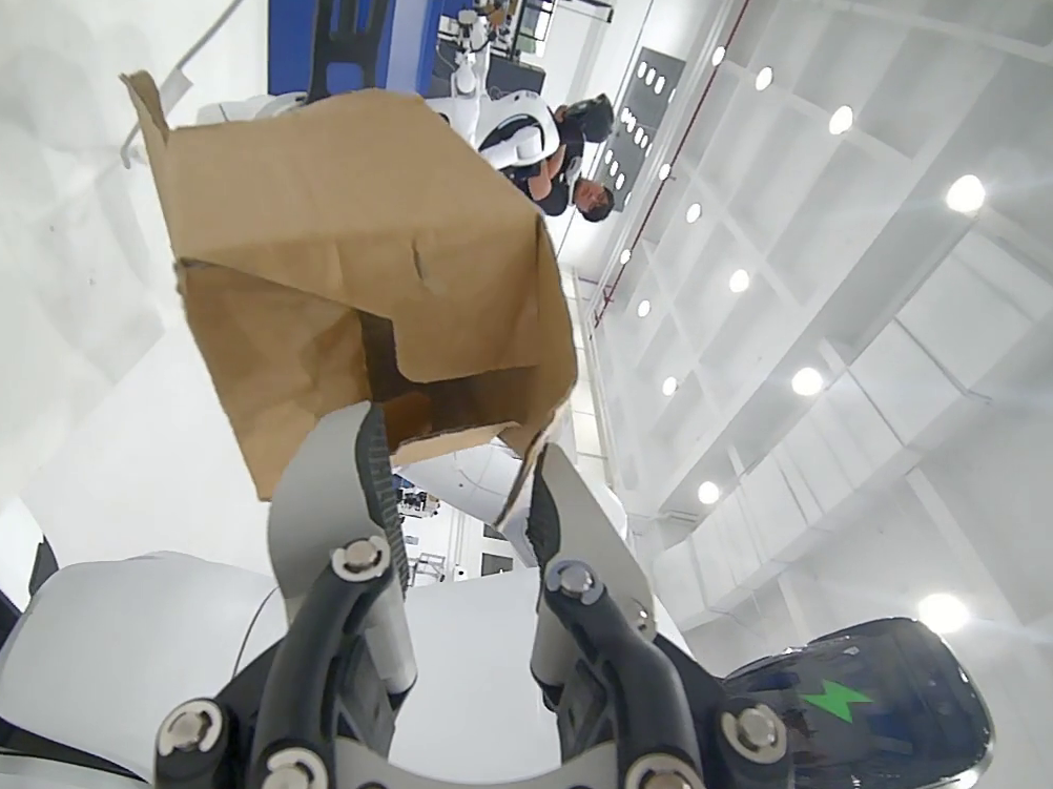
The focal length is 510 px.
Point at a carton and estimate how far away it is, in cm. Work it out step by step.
Position in the image: (345, 237)
Endpoints: (183, 303), (536, 209)
Span in pixels = sqrt((536 - 183)^2 + (303 - 209)^2) = 365 px
Physical span: about 8.2 cm
Distance = focal length * physical span / span in pixels = 510 * 8.2 / 365 = 11.5 cm
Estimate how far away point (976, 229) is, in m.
3.25
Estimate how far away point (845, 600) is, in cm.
446.1
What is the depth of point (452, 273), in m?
0.12
